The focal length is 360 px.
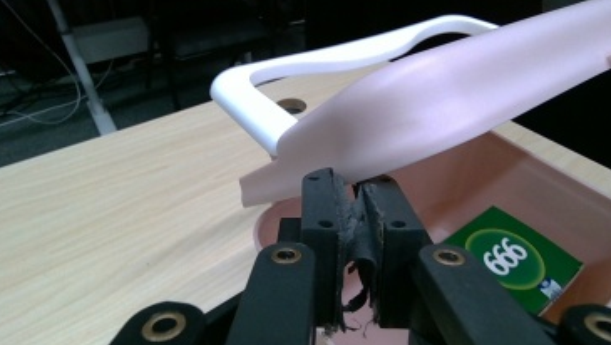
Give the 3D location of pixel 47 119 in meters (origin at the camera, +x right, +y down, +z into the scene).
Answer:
(-1.158, -0.236, 1.653)

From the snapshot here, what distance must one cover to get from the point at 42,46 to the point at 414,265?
6.836 feet

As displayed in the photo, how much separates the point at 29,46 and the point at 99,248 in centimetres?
179.8

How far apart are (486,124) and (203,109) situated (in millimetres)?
512

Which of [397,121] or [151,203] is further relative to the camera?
[151,203]

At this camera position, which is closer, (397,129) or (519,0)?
(397,129)

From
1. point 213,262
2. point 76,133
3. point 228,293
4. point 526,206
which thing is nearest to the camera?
point 526,206

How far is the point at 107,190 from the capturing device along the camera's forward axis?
421 mm

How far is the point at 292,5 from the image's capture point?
82.20 inches

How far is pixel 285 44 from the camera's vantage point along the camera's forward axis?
7.382 feet

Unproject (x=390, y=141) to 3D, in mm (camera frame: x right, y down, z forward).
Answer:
(23, -8, 95)

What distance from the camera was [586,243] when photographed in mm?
256

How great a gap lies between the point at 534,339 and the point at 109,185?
45.9 centimetres

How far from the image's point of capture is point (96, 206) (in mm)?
401

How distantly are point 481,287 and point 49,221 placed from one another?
1.445 ft

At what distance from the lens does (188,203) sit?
15.99 inches

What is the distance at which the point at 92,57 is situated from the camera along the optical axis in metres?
1.519

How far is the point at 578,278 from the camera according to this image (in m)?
0.254

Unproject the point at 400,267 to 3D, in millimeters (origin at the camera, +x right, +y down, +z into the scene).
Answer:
(21, 21, 78)

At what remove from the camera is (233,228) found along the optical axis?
0.378 meters

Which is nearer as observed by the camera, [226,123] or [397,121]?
[397,121]

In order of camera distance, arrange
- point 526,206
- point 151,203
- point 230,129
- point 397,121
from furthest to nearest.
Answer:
point 230,129
point 151,203
point 526,206
point 397,121

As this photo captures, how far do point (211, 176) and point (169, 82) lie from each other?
99.4 cm
